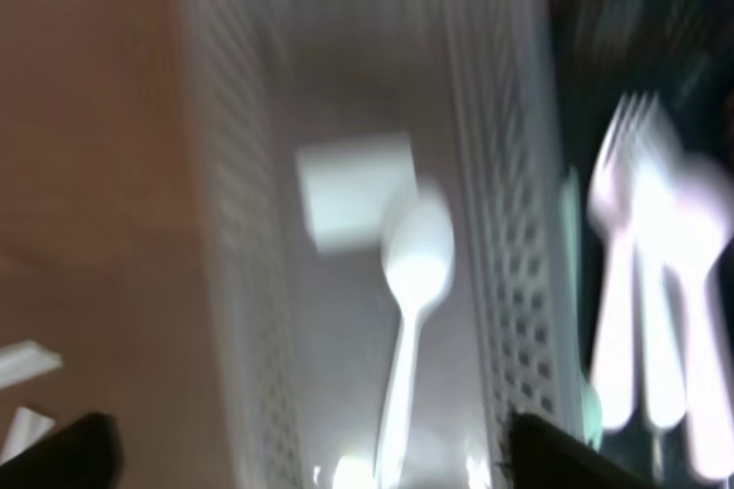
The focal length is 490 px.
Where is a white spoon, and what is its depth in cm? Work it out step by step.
Pixel: (698, 230)
Endpoints: (698, 158), (704, 477)
Span in pixels = √((704 - 698)² + (477 - 158)²) = 319 px
Real span ≈ 17.0 cm
Distance from the camera = focal length · real span / span in pixels = 490 · 17.0 / 319 = 26.1 cm
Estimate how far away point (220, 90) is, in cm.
28.5
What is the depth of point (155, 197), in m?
0.289
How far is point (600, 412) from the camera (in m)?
0.262
